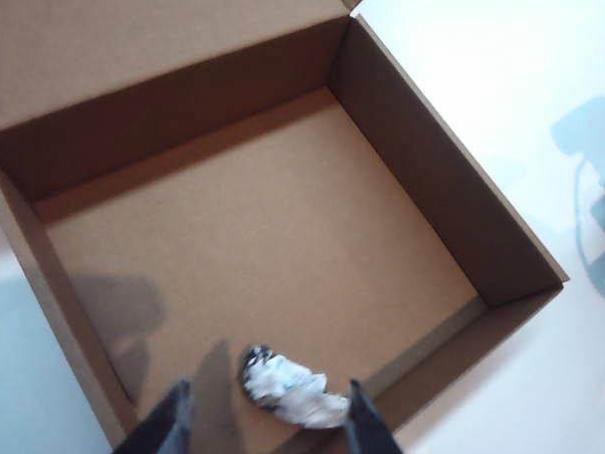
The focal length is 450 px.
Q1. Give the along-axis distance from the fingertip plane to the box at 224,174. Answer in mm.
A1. Around 182 mm to go.

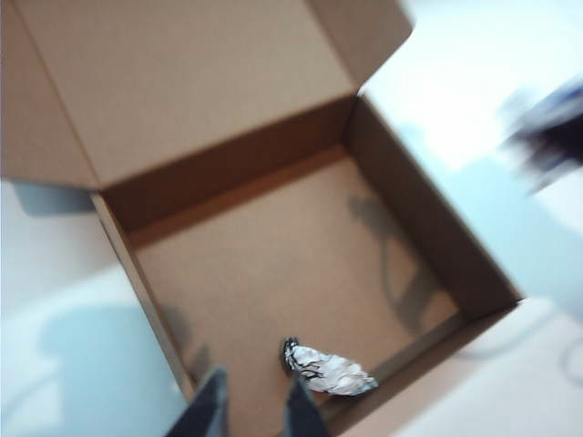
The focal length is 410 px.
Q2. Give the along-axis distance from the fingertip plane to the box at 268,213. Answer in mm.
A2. Around 226 mm to go.

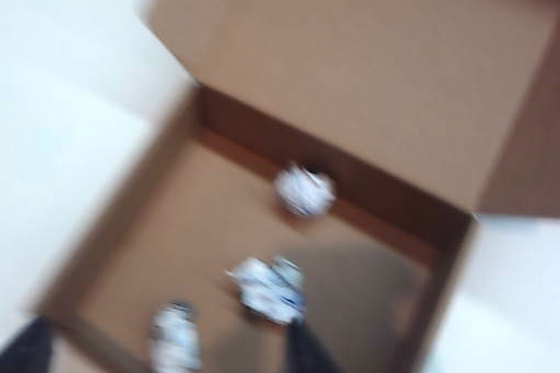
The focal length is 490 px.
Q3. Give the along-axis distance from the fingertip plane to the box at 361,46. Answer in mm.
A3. Around 255 mm to go.

